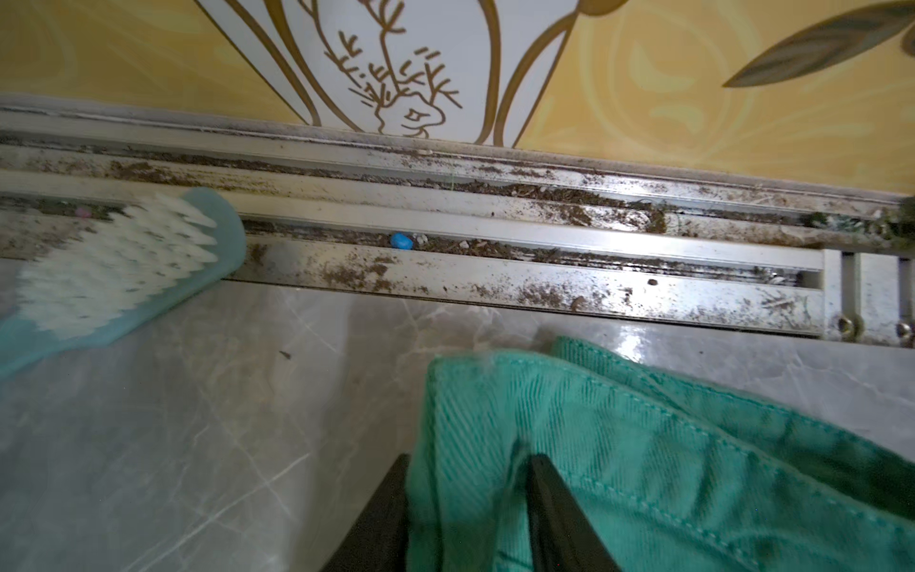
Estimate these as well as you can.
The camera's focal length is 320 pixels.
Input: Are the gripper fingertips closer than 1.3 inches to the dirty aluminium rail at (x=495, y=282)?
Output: No.
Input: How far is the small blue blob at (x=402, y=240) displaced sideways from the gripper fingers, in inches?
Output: left 1.2
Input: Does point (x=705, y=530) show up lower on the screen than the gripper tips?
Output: Yes.
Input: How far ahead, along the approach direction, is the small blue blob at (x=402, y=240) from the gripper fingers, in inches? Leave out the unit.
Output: 3.3
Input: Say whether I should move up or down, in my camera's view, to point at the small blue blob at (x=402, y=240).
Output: up
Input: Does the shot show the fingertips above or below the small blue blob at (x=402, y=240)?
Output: Below.
